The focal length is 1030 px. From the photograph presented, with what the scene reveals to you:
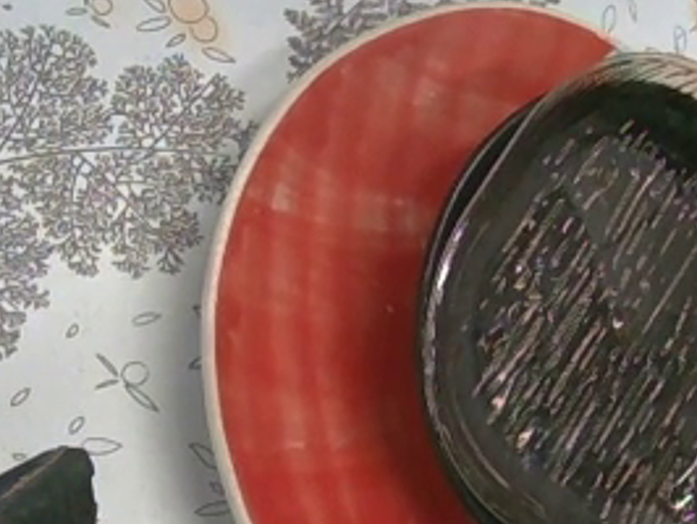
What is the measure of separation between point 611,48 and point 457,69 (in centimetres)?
5.7

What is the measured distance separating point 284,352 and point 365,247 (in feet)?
0.139

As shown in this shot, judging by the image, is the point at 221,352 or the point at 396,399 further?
the point at 396,399

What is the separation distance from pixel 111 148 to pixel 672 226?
16.5 centimetres

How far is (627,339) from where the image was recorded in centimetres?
30.0

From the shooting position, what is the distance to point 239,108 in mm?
300

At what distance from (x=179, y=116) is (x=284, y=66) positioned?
3.7 cm

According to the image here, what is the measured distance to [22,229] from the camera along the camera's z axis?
10.52 inches

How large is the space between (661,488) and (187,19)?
0.634ft

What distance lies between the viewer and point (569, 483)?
28.7 cm

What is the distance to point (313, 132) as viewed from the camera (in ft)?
0.924

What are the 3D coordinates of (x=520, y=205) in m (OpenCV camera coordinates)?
(0.047, -0.015, 0.281)

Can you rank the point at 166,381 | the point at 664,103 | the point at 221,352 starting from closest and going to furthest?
the point at 221,352, the point at 166,381, the point at 664,103

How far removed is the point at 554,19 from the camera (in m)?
0.322

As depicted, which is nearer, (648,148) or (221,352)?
(221,352)

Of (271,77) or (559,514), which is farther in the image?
(271,77)

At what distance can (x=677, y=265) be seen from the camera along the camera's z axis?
31.0 centimetres

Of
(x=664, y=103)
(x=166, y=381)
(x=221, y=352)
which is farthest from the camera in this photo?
(x=664, y=103)

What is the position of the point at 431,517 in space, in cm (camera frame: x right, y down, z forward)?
(2.4, 7.4, 29.1)

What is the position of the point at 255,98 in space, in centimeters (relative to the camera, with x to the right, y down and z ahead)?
(-2.6, -4.7, 30.3)

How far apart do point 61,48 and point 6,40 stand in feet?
0.045

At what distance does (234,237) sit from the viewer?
0.859 ft

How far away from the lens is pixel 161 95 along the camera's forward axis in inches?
11.43
